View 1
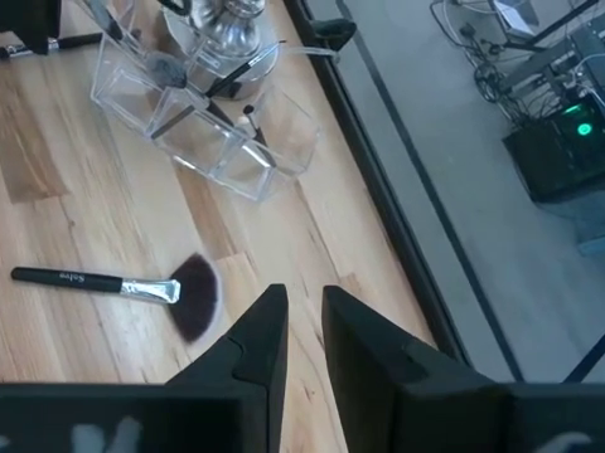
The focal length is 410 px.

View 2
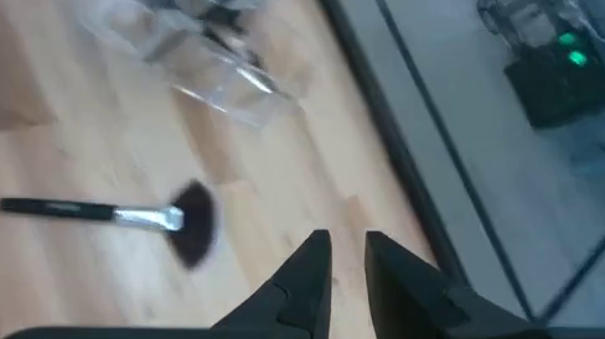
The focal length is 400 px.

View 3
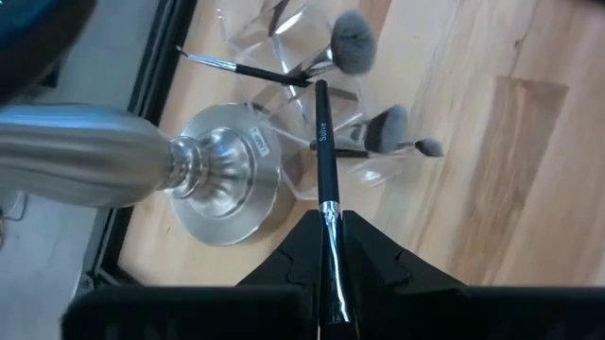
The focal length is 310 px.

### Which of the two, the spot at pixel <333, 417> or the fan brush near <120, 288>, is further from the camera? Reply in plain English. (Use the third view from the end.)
The spot at pixel <333, 417> is more distant.

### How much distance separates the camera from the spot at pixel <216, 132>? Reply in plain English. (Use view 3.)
That's 0.26 metres.

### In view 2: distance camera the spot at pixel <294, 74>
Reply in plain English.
0.44 metres or so.

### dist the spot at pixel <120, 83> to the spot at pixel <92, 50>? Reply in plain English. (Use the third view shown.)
0.45 metres

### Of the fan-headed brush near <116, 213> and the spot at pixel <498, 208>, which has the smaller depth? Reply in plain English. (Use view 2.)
I'd say the fan-headed brush near <116, 213>.

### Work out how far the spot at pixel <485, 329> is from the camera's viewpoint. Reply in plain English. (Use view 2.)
Looks like 0.06 metres.

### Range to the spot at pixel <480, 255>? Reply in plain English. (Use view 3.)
Depth: 0.20 metres.

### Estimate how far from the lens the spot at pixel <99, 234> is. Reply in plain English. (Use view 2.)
Depth: 0.29 metres.

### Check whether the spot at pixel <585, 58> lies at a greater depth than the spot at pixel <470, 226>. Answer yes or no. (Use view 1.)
yes

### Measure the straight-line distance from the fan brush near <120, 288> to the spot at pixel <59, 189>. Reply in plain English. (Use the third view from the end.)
0.09 metres

